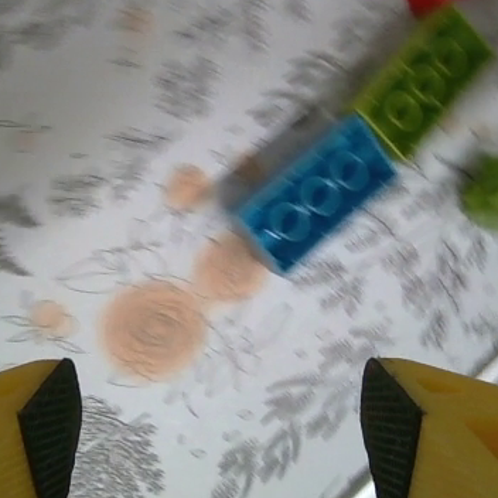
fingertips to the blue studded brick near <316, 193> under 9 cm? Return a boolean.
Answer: False
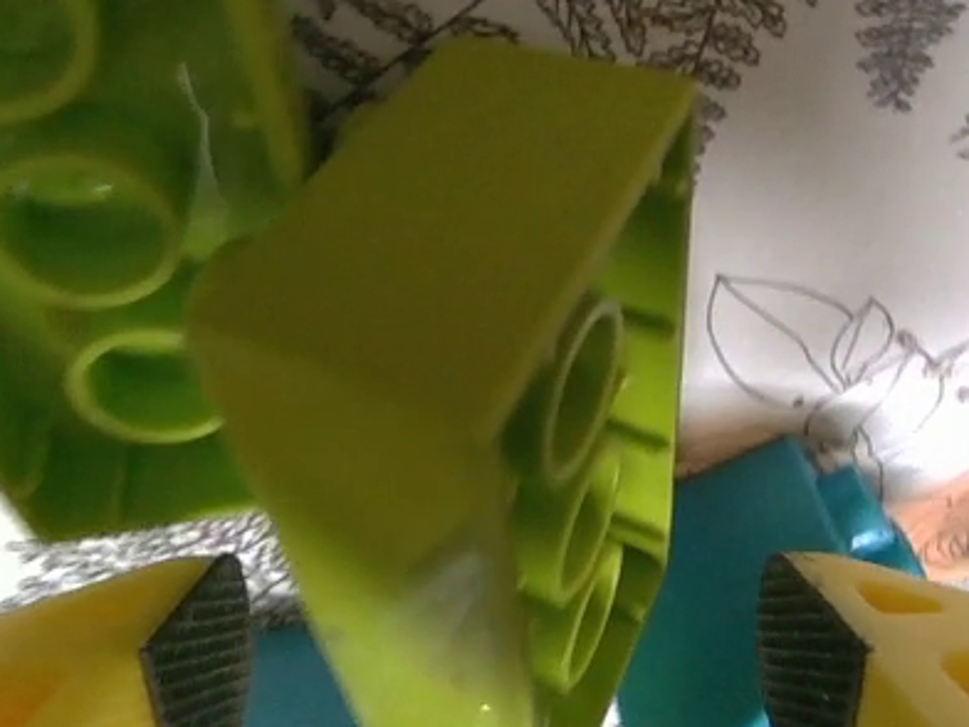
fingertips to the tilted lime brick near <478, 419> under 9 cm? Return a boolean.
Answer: True
